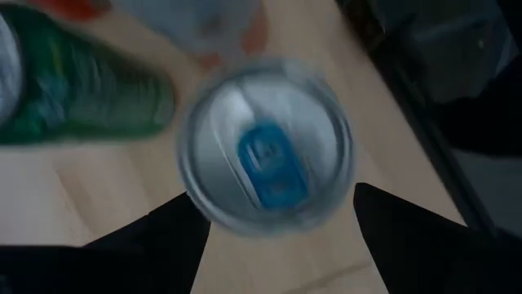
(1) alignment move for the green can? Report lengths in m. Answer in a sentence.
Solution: Lining up the fingers on the green can means moving them 0.09 m left and 0.04 m up.
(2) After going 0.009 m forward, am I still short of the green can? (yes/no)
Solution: yes
